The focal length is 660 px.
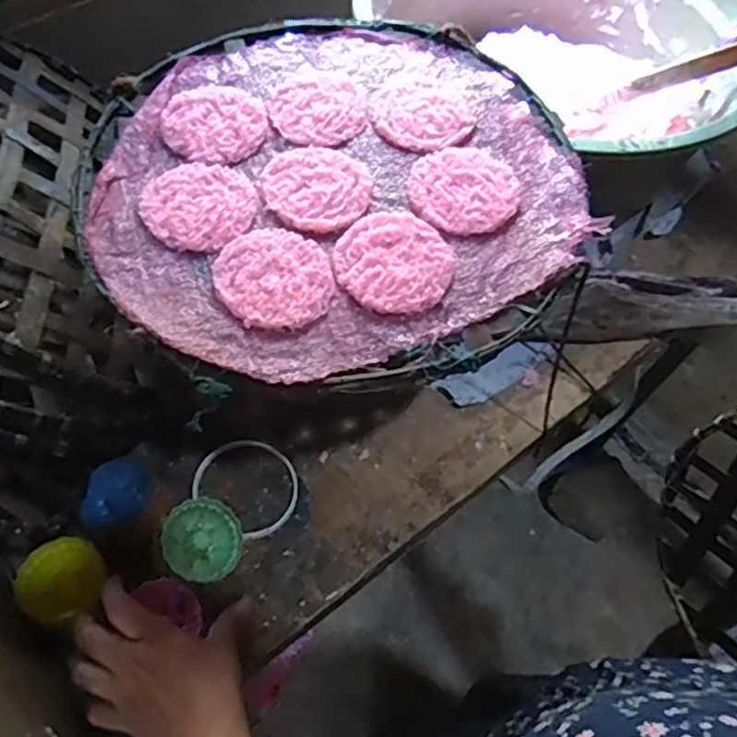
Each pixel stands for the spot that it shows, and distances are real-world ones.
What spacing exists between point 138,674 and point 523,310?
1.122ft

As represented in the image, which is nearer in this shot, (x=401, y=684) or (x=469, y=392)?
(x=469, y=392)

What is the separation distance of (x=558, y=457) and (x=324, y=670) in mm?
567

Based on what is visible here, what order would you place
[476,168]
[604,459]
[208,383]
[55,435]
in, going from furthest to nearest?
[604,459] → [476,168] → [55,435] → [208,383]

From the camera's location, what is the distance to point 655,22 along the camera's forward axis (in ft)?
2.592

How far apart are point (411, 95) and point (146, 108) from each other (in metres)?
0.206

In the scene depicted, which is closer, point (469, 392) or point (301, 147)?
point (301, 147)

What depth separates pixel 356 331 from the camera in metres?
0.416

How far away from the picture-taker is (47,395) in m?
0.437

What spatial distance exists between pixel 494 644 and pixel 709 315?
846mm

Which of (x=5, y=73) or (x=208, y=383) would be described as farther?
(x=5, y=73)

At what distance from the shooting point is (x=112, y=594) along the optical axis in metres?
0.445

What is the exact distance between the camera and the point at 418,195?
1.542 ft

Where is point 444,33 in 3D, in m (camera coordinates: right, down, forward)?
(0.063, -0.278, 0.548)

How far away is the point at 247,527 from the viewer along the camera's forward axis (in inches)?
21.94

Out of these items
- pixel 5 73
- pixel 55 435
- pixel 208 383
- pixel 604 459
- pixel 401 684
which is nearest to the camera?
pixel 208 383

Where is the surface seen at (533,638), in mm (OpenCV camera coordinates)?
(310, 509, 1262)

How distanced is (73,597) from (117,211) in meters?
0.286

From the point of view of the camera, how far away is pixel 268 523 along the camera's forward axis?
56.0cm

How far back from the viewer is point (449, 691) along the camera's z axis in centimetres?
119.0

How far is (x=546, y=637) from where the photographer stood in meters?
1.262

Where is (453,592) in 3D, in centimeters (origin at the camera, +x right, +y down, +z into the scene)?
(16.4, 43.5, 129.1)

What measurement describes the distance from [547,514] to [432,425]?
0.827 m
